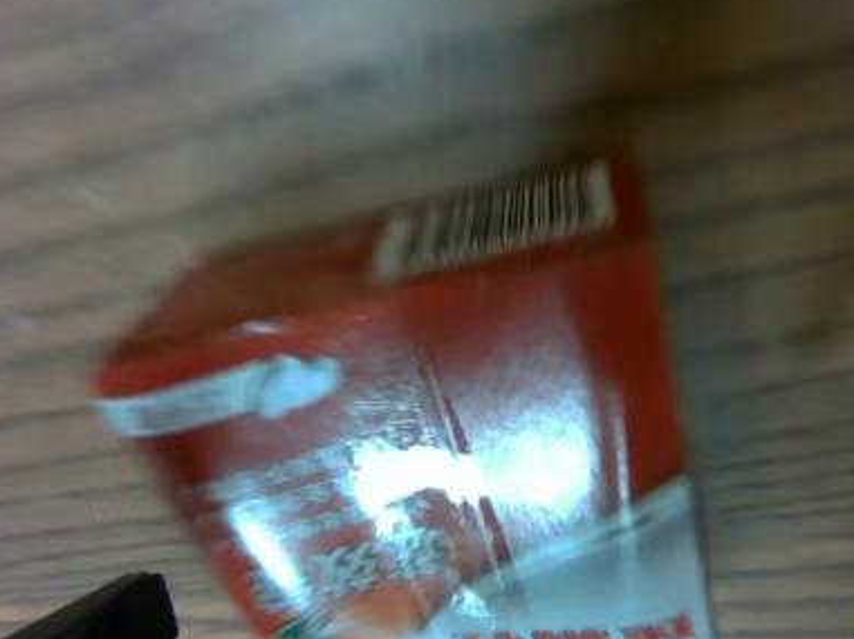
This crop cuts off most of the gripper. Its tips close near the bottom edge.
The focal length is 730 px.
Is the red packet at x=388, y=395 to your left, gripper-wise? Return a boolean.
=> True
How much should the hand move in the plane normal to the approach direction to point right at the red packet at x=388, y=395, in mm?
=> 14 mm to the left / 29 mm up.
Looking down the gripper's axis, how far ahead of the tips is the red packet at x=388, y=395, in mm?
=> About 6 mm.
